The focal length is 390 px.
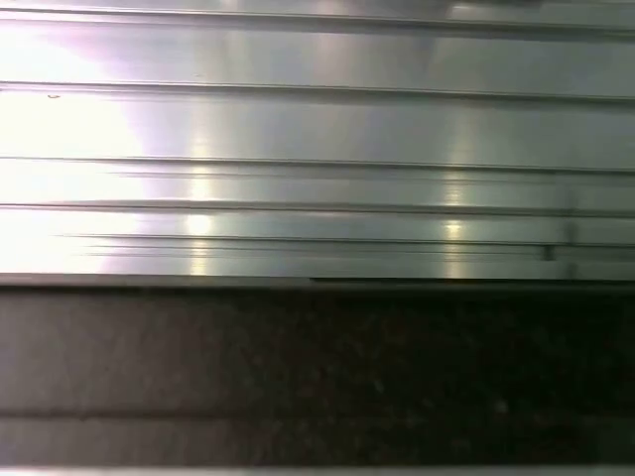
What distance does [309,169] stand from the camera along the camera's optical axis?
213mm

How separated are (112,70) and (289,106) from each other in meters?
0.096

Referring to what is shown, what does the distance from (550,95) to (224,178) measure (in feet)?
0.601

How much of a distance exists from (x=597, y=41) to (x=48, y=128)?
301mm

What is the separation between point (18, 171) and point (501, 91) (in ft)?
0.865

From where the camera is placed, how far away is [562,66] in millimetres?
212

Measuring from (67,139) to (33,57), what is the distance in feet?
0.151

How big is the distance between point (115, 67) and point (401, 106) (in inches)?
6.08

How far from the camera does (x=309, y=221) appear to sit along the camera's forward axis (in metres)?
0.213

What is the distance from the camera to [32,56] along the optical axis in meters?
0.206

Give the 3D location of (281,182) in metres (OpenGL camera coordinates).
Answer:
(-0.020, 0.033, -0.213)

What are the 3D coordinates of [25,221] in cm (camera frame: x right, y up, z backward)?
(-15.7, 1.2, -20.8)

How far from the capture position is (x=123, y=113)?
209 millimetres

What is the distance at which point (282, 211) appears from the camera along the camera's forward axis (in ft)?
0.699

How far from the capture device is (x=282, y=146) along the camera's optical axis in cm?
21.1

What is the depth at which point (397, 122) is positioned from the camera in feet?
0.695

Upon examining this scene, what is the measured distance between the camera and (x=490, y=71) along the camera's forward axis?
21.0cm

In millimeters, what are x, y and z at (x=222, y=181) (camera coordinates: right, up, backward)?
(-51, 33, -212)
